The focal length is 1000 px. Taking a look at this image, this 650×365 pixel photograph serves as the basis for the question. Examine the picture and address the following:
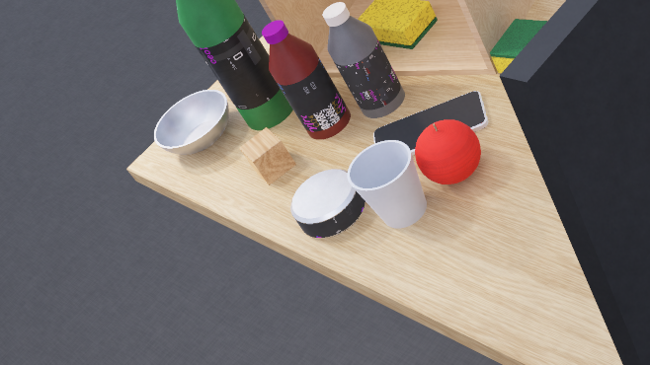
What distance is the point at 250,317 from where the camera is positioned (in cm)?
223.8

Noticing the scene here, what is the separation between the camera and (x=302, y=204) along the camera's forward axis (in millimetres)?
1162

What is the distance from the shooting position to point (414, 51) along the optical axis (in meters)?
1.325

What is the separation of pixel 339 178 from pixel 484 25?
0.257 metres

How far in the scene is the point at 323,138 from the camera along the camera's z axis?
1292 millimetres

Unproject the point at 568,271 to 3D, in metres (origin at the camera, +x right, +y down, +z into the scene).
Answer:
(0.237, 0.087, 0.967)

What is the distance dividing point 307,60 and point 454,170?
0.253m

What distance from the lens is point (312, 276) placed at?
2.240 m

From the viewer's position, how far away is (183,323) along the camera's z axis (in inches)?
91.49

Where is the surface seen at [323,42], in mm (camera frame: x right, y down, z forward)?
(-2, -200, 1429)

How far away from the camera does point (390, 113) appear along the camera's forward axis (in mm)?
1268

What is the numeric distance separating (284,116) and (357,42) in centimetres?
20.0

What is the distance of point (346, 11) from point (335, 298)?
1068 mm

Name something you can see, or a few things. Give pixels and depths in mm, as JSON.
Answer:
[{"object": "cup", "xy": [395, 195], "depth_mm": 1070}, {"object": "block", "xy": [268, 156], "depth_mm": 1255}, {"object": "bowl", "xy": [193, 122], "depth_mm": 1445}, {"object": "bottle", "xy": [305, 83], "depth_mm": 1234}]

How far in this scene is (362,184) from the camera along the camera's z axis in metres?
1.112
